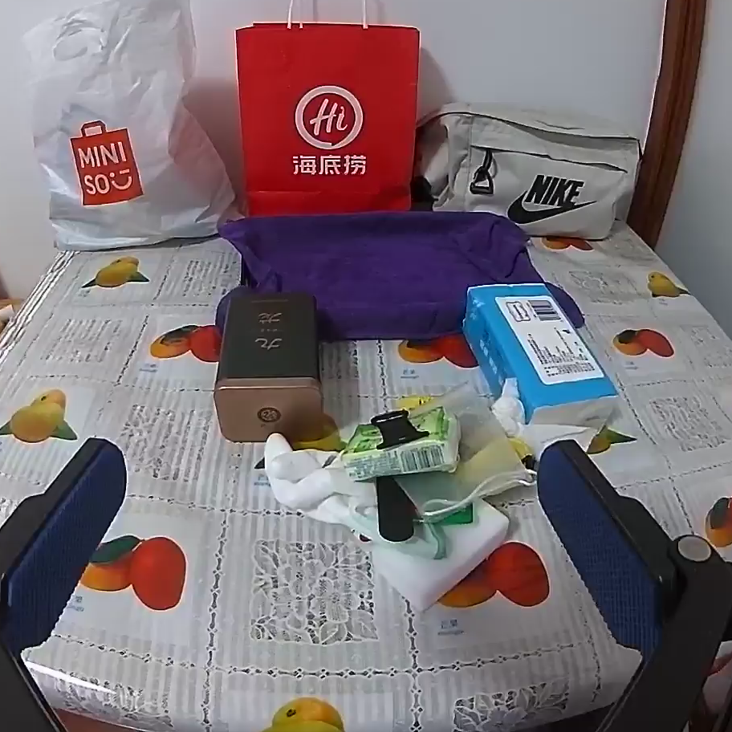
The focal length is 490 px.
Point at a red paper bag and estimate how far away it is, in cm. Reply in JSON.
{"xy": [330, 123], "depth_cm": 60.2}
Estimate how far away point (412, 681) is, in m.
0.229
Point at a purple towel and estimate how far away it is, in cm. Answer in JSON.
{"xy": [382, 267], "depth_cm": 59.4}
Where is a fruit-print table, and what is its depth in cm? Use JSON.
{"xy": [262, 612], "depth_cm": 26.5}
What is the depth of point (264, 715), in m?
0.209
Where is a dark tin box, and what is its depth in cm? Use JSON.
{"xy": [266, 363], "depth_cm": 37.0}
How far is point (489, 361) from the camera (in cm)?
43.1
